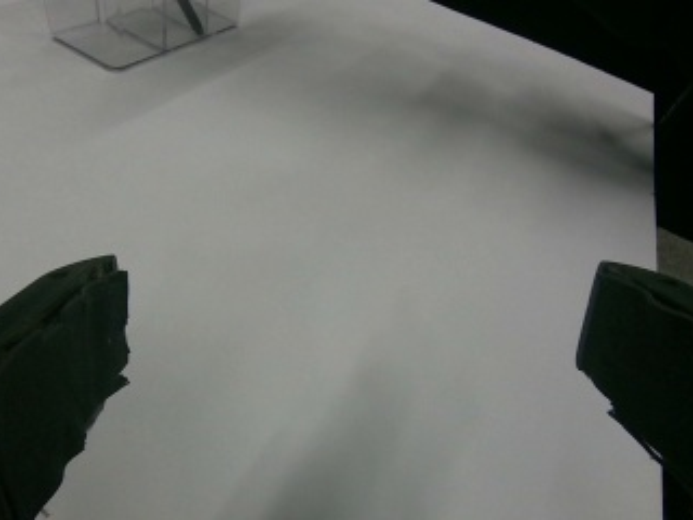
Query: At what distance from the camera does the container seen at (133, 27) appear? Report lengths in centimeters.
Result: Looks like 27.9 centimeters.
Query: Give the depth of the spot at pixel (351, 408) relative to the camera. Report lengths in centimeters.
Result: Close to 16.9 centimeters.
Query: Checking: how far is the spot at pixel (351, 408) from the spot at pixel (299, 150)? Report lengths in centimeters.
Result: ~15.5 centimeters
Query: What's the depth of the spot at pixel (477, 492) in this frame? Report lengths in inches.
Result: About 6.3 inches.
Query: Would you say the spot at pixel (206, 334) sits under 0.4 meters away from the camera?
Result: yes
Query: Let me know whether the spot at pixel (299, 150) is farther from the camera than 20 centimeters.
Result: yes
